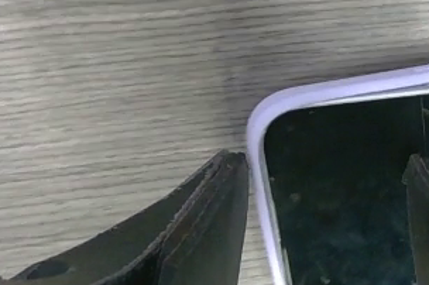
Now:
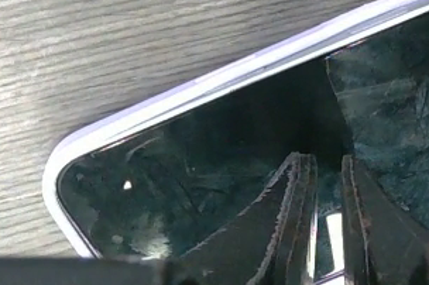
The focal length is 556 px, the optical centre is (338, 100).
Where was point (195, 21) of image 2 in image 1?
[389, 4]
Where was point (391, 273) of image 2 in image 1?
on the gripper
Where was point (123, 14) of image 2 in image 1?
out of view
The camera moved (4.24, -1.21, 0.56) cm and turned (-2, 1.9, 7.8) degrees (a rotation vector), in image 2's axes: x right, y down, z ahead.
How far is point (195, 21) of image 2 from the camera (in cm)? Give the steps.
In image 1: (389, 4)
Lens distortion: small
Corrected for the turn = (389, 4) rotated by (2, -1.9, -7.8) degrees = (356, -21)
Shift in x = 356 - 195 = 161 px
Pixels from centre = 356 - 338 = 18 px
Depth = (focal length * move right - pixels from centre * move ahead) / shift = (556 * 4.24 - 18 * 0.56) / 161 = (2357.44 - 10.08) / 161 = 2347.36 / 161 = 14.6 cm
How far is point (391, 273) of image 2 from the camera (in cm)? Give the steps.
In image 1: it moves with the camera, so can't triangulate
Estimated depth: about 7.2 cm
